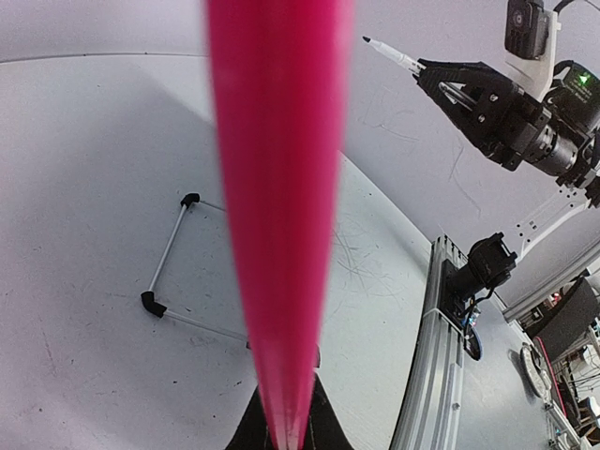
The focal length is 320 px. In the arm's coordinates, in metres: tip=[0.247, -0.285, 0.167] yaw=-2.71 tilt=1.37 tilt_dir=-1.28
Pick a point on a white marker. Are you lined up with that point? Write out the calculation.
White marker: pixel (405, 61)
Spot straight below the gripper: (166, 439)
Offset right in the image ≈ 0.039 m
Offset up in the image ≈ 0.197 m
Image right, in the arm's axes = (cos(yaw), sin(yaw)) = (cos(-2.71), sin(-2.71)) = (-0.908, -0.418)
Image up, in the arm's axes = (-sin(yaw), cos(yaw)) = (0.418, -0.908)
Move = offset right · image right + offset up · image up = 0.039 · (-0.908, -0.418) + 0.197 · (0.418, -0.908) = (0.047, -0.195) m
Target = tip + move = (0.247, -0.285) + (0.047, -0.195) = (0.294, -0.480) m
Distance to move = √(0.047² + (-0.195)²) = 0.201 m
Lined up (within 0.02 m)? 0.201 ≥ 0.02, so no
